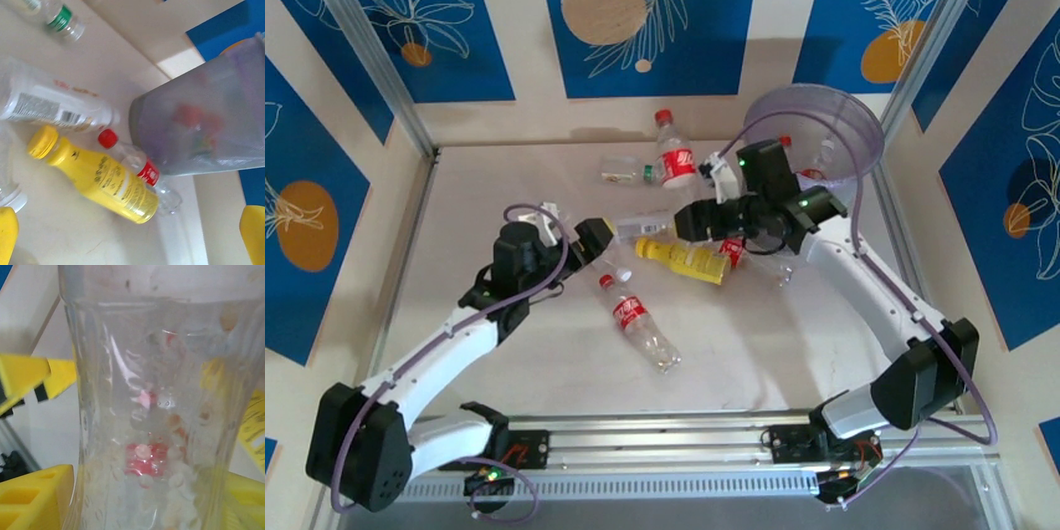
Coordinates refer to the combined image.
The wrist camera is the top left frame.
Sideways move to line up with the yellow bottle seen at (107, 182), please.
[1] left by 0.025 m
[2] right by 0.025 m
1
How far do I need to slide sideways to line up with the white-labelled bottle seen at (47, 104)?
[1] right by 0.090 m
[2] left by 0.090 m
2
Does the TCP fall short of the yellow bottle seen at (107, 182) after 0.074 m along its heading?
[1] No
[2] Yes
2
From the fingertips, how far forward (along the gripper axis) is the white-labelled bottle seen at (47, 104)?
[1] 0.087 m
[2] 0.172 m
2
